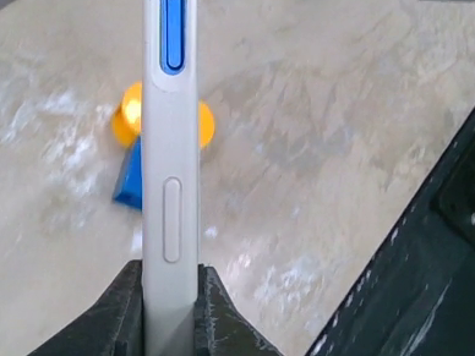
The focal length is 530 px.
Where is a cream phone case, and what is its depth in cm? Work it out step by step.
Location: (172, 132)
Edge pixels: (142, 171), (198, 171)
Apparent size = 198 - 142 = 56 px
True size ≈ 1.2 cm
Distance from the camera = focal length * true size / apparent size = 530 * 1.2 / 56 = 11.4 cm
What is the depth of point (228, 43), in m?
0.41
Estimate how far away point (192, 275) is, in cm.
11.2
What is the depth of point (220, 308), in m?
0.10
